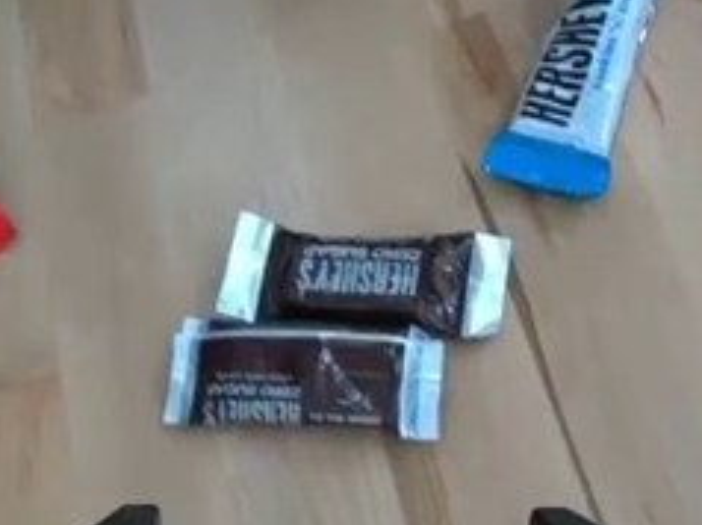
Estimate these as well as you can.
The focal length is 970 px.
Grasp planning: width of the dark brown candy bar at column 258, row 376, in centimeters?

That'd be about 2.6 centimeters.

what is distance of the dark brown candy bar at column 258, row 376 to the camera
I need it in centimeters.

It's roughly 25.9 centimeters from the lens.

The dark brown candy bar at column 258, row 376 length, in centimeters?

Looks like 7.4 centimeters.

